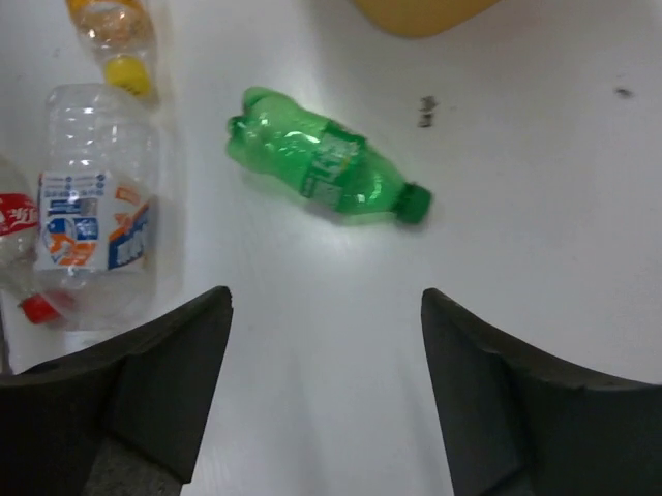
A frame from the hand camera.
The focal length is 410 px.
In this wrist-camera shot, is the green bottle seen at 281,140 to the right or the left of the yellow cap seen at 125,71? Answer in JSON.
Answer:
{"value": "right"}
If we moved the yellow-labelled bottle seen at 116,28 instead of the camera, which way sideways would it need to go to be horizontally centred in the photo? Answer in JSON.
Answer:
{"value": "right"}
Toward the yellow-labelled bottle seen at 116,28 in the image: is the green bottle seen at 281,140 moved up or down? Answer in JSON.
Answer:
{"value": "up"}
Would the gripper's fingertips be past the yellow cap seen at 125,71 after a 35cm push forward? Answer in JSON.
Answer:
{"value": true}
